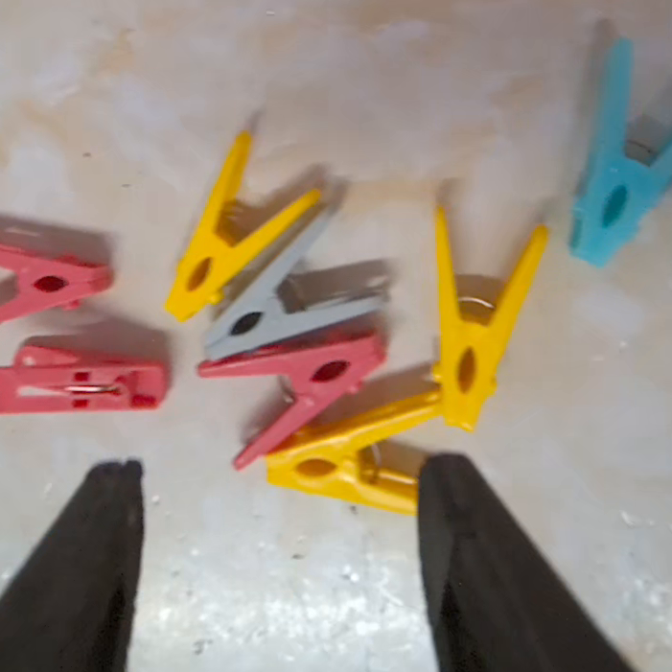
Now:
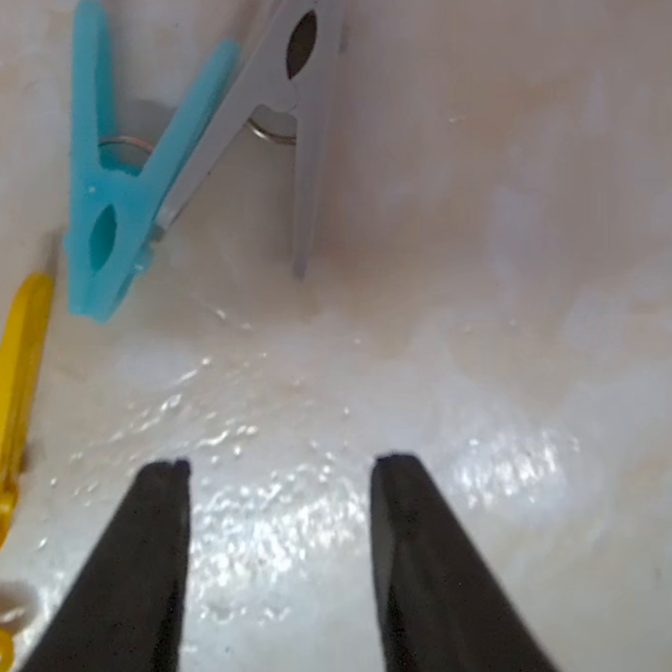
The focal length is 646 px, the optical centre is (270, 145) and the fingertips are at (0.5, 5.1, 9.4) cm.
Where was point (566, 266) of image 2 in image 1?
out of view
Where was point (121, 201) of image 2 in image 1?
[633, 183]
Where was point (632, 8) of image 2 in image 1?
out of view
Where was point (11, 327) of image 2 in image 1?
[523, 259]
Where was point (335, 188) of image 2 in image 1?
out of view
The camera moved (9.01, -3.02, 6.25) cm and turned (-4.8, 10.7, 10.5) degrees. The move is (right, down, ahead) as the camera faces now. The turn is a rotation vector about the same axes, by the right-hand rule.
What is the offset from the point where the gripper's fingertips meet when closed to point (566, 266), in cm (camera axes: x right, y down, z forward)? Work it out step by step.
Same point in image 1: out of view, so can't triangulate
Estimated depth ≈ 13.2 cm
Right of the camera ≈ 6.1 cm
Down from the camera ≈ 2.3 cm
Offset = (right, down, depth) - fingertips = (6.1, 2.3, 13.2) - (0.5, 5.1, 9.4) = (5.6, -2.8, 3.8) cm
Would the fingertips close on that exact spot? no
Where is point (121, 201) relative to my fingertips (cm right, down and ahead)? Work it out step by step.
Same point in image 1: (633, 183)
Lens distortion: small
With the camera's turn undone = (633, 183) rotated by (4.8, -10.7, -10.5) degrees = (485, 77)
Disparity in x = 485 - 121 = 364 px
Pixels from centre = 485 - 270 = 215 px
Depth = (focal length · move right - pixels from centre · move ahead) / disparity = (646 · 9.01 - 215 · 6.25) / 364 = (5820.46 - 1343.75) / 364 = 4476.71 / 364 = 12.3 cm
Right of the camera = (x - centre x) · depth / focal length = (121 - 270) · 12.3 / 646 = -2.8 cm
Down from the camera = (y - centre y) · depth / focal length = (201 - 145) · 12.3 / 646 = 1.1 cm
Offset = (right, down, depth) - fingertips = (-2.8, 1.1, 12.3) - (0.5, 5.1, 9.4) = (-3.3, -4.0, 2.9) cm
Would the fingertips close on that exact spot? no
